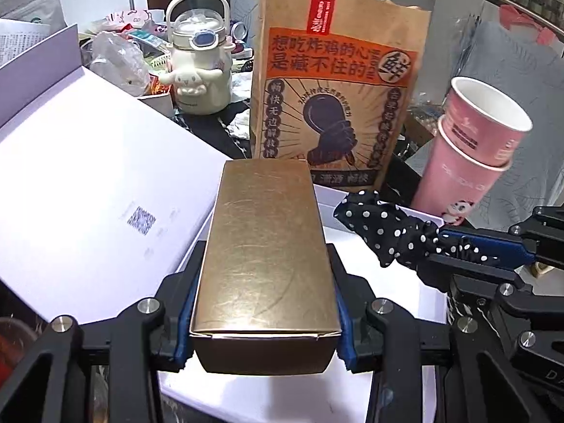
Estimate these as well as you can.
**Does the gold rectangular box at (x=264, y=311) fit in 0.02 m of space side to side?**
no

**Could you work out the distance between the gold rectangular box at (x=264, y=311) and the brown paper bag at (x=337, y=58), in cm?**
21.4 cm

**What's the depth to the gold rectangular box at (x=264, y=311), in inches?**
3.1 in

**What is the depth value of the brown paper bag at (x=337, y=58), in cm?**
23.2 cm

